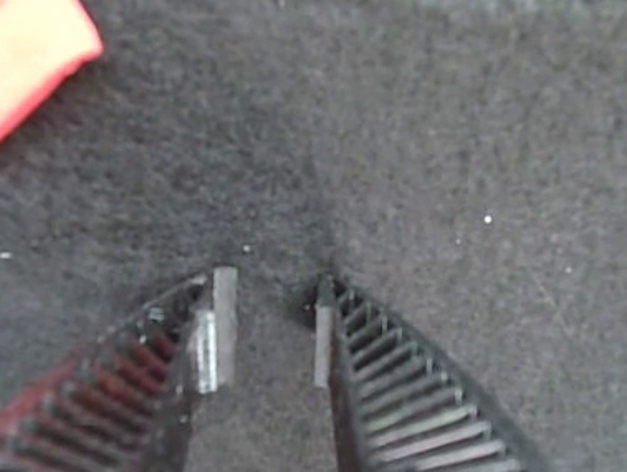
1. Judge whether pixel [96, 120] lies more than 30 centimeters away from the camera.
No
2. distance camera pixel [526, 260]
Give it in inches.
6.1 inches
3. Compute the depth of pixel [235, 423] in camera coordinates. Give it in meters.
0.173 meters
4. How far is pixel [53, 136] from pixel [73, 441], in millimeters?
70 millimeters
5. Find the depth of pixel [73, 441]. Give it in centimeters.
9.0 centimeters
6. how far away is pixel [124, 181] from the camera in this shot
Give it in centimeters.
14.5 centimeters
